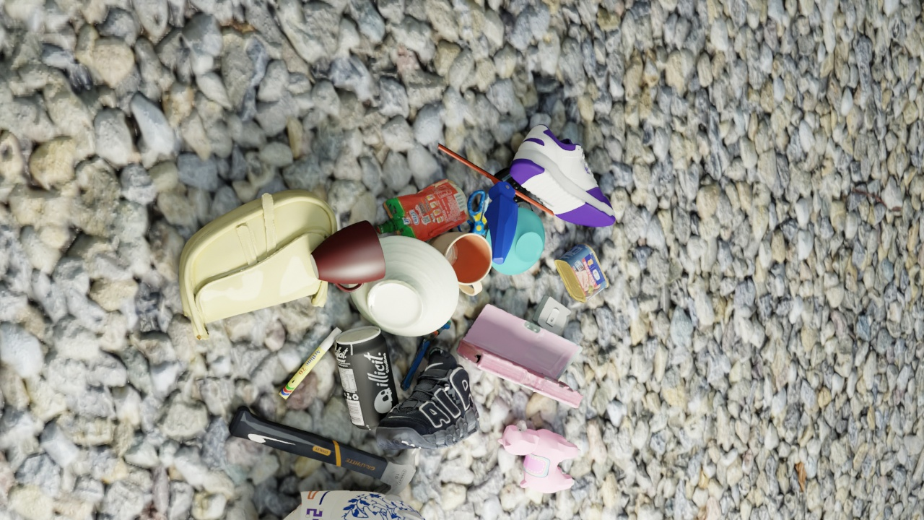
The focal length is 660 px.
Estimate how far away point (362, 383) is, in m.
0.996
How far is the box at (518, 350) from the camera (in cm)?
116.5
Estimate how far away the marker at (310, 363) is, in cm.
102.8
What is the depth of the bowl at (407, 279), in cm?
100.6
